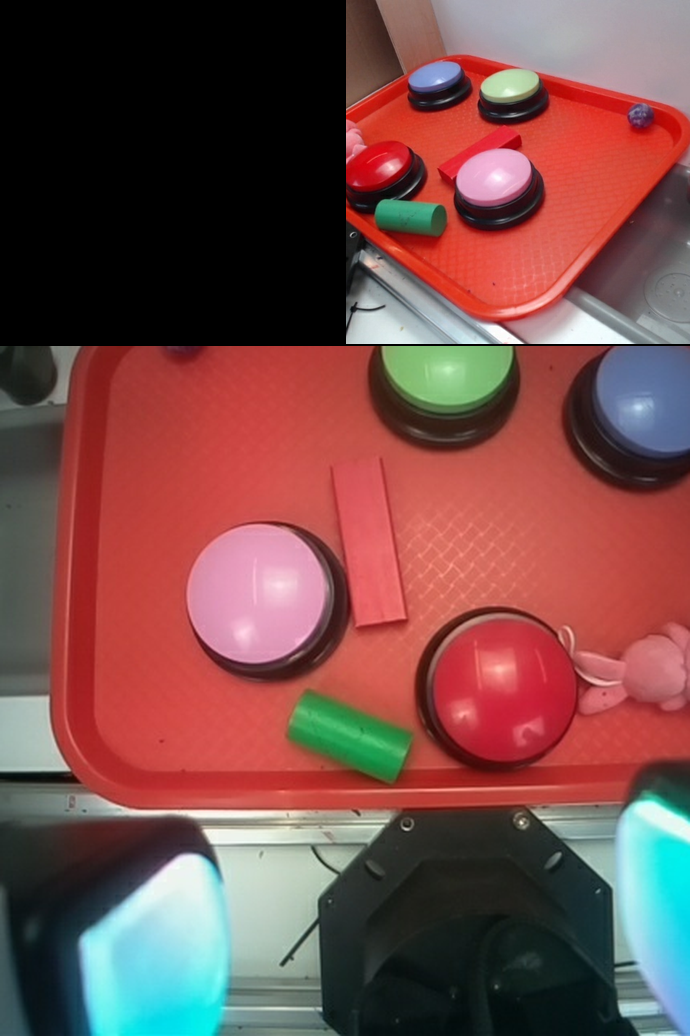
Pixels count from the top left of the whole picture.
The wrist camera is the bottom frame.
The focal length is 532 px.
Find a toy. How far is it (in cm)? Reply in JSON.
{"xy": [674, 669], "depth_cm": 27.5}
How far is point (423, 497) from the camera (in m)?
0.310
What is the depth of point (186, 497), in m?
0.309
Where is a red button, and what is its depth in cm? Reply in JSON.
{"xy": [500, 686], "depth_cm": 26.3}
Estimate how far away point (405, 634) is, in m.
0.302
